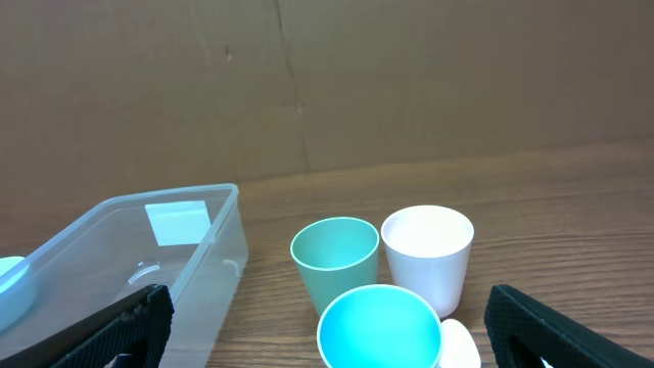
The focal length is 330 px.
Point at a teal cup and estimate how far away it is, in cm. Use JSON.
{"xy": [334, 245], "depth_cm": 33.2}
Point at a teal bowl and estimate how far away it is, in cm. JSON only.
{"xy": [380, 322], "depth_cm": 24.1}
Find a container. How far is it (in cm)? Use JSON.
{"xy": [161, 236], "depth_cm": 43.0}
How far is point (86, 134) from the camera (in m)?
0.65
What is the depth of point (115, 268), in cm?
41.1
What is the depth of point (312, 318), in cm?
32.6
